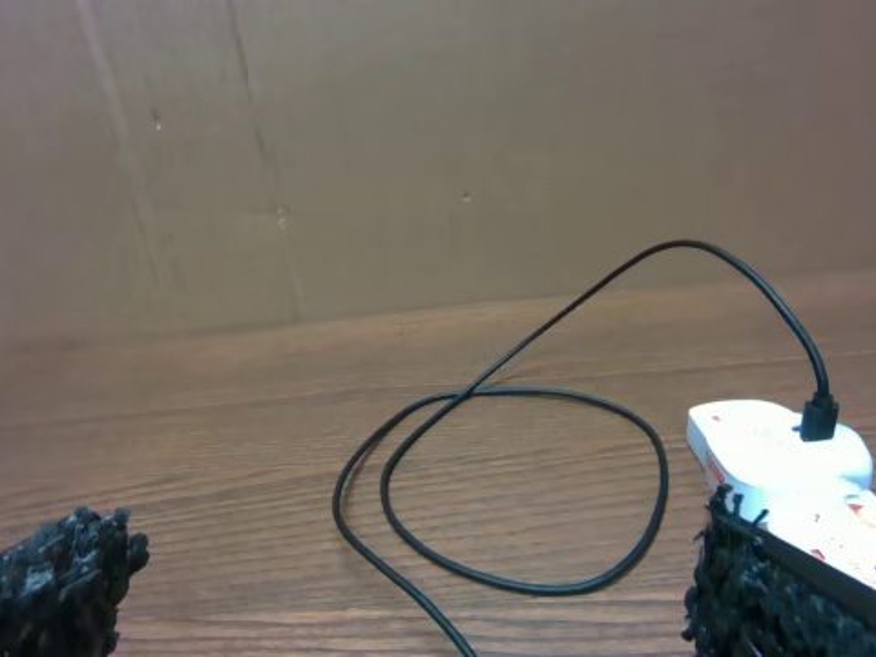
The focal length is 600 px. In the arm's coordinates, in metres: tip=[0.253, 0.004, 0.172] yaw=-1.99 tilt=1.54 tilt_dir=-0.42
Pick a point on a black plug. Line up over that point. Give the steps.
Black plug: pixel (818, 420)
Where the gripper would land: below the picture
Offset right in the picture ≈ 0.177 m
Offset up in the picture ≈ 0.163 m
Picture right, in the arm's axes = (cos(yaw), sin(yaw)) = (cos(-1.99), sin(-1.99)) = (-0.407, -0.913)
Picture up, in the arm's axes = (-sin(yaw), cos(yaw)) = (0.913, -0.407)
Move = offset right · picture right + offset up · picture up = 0.177 · (-0.407, -0.913) + 0.163 · (0.913, -0.407) = (0.077, -0.228) m
Target = tip + move = (0.253, 0.004) + (0.077, -0.228) = (0.330, -0.224) m
Length of the move = √(0.077² + (-0.228)²) = 0.241 m
Lined up before the move (within 0.02 m)? 0.241 ≥ 0.02, so no
